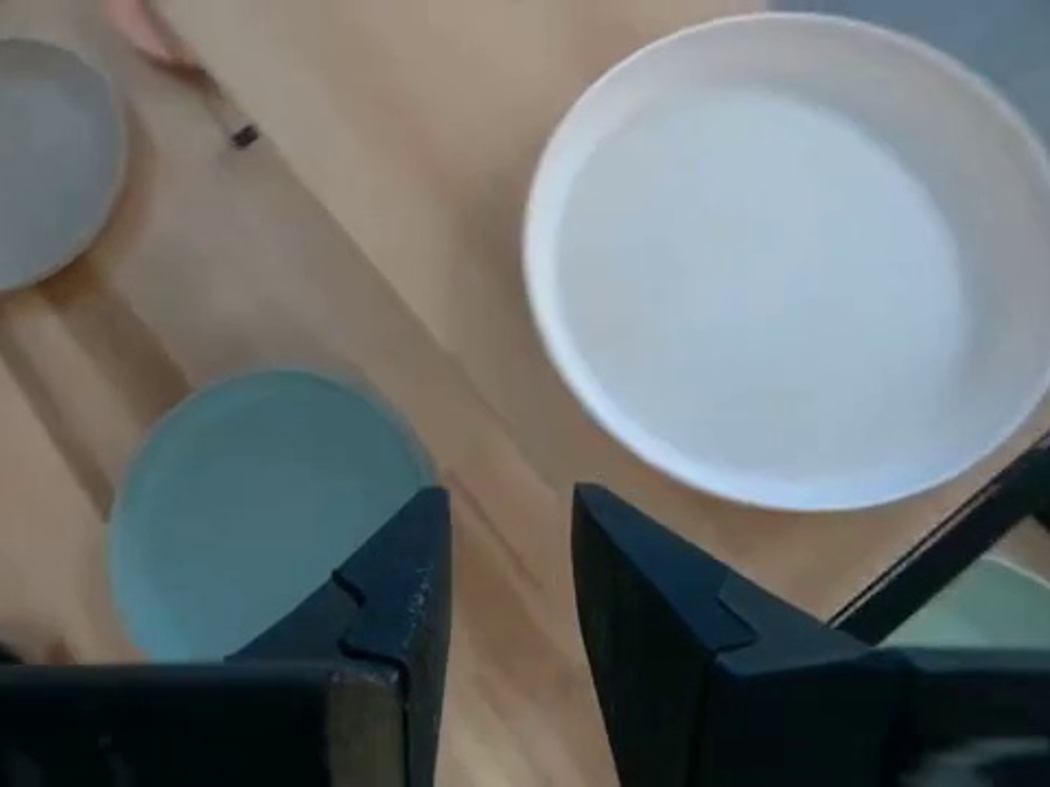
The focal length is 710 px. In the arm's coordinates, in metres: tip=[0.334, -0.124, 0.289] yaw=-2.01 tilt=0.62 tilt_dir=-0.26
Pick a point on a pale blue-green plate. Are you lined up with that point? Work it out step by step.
Pale blue-green plate: pixel (281, 462)
Going straight down, the gripper lands at: (530, 562)
Offset right in the picture ≈ -0.145 m
Offset up in the picture ≈ 0.057 m
Picture right, in the arm's axes = (cos(yaw), sin(yaw)) = (cos(-2.01), sin(-2.01)) = (-0.425, -0.905)
Picture up, in the arm's axes = (-sin(yaw), cos(yaw)) = (0.905, -0.425)
Move = offset right × picture right + offset up × picture up = -0.145 × (-0.425, -0.905) + 0.057 × (0.905, -0.425) = (0.113, 0.107) m
Target = tip + move = (0.334, -0.124) + (0.113, 0.107) = (0.447, -0.017) m
Distance to move = √(0.113² + 0.107²) = 0.156 m
Lined up (within 0.02 m)? 0.156 ≥ 0.02, so no
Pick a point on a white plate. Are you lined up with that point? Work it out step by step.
White plate: pixel (806, 243)
Going straight down, the gripper lands at: (530, 562)
Offset right in the picture ≈ 0.106 m
Offset up in the picture ≈ 0.111 m
Picture right, in the arm's axes = (cos(yaw), sin(yaw)) = (cos(-2.01), sin(-2.01)) = (-0.425, -0.905)
Picture up, in the arm's axes = (-sin(yaw), cos(yaw)) = (0.905, -0.425)
Move = offset right × picture right + offset up × picture up = 0.106 × (-0.425, -0.905) + 0.111 × (0.905, -0.425) = (0.055, -0.143) m
Target = tip + move = (0.334, -0.124) + (0.055, -0.143) = (0.389, -0.267) m
Distance to move = √(0.055² + (-0.143)²) = 0.153 m
Lined up (within 0.02 m)? 0.153 ≥ 0.02, so no
